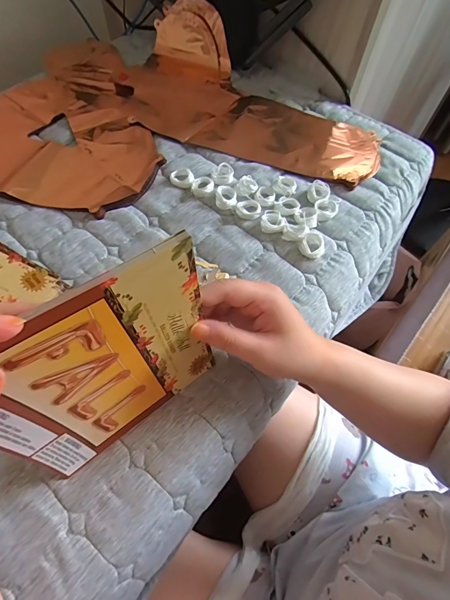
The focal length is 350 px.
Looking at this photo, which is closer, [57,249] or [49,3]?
[57,249]

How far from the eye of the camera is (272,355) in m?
0.28

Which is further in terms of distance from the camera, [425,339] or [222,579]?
[425,339]

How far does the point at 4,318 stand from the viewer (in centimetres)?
15.7

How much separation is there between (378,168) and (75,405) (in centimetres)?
47.1

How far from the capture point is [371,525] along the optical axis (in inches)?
11.75

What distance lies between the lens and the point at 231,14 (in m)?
0.54

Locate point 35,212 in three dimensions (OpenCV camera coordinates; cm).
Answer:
(-23.7, -10.9, 43.4)

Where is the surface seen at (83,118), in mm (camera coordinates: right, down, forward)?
(-206, -265, 507)

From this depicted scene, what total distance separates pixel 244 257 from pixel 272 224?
5.7cm

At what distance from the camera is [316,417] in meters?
0.50

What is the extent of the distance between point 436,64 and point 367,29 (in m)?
0.55

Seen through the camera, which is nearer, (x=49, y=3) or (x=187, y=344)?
(x=187, y=344)

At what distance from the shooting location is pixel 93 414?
0.28 metres

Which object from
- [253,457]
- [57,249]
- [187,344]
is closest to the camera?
[187,344]

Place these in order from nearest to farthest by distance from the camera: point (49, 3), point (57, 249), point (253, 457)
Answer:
1. point (57, 249)
2. point (253, 457)
3. point (49, 3)

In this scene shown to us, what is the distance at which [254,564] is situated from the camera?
460 mm

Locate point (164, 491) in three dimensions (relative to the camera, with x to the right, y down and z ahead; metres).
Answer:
(-0.053, 0.168, 0.304)

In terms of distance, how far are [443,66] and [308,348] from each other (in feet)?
3.29

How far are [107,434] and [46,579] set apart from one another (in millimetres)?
110

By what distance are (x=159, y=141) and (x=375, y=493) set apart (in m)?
0.57

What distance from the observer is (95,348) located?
0.22 m

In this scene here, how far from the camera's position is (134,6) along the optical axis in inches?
25.37
